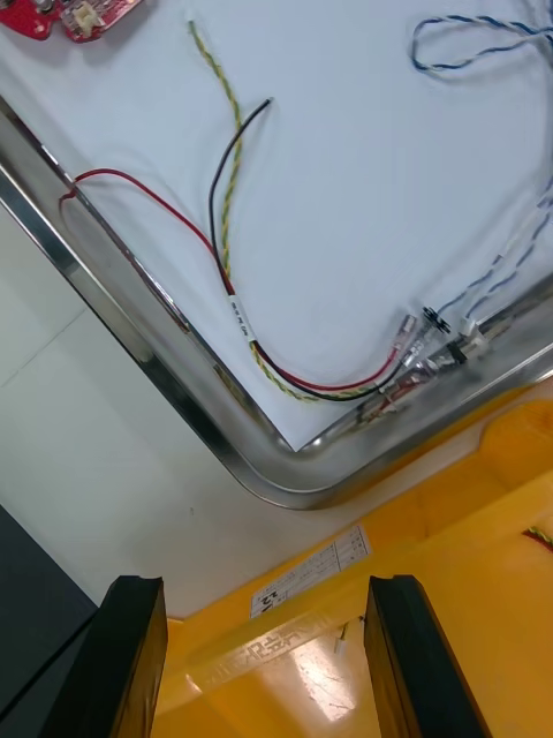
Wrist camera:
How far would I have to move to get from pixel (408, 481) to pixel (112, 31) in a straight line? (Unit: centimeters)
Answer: Somewhere around 25.3 centimeters.
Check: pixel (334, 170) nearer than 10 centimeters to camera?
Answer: No.
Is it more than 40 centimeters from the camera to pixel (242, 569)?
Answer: No.
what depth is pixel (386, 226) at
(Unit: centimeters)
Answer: Roughly 20.3 centimeters from the viewpoint.
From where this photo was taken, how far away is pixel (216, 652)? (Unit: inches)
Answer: I'd say 8.0 inches.
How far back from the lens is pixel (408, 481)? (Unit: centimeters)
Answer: It's roughly 23.8 centimeters from the lens.
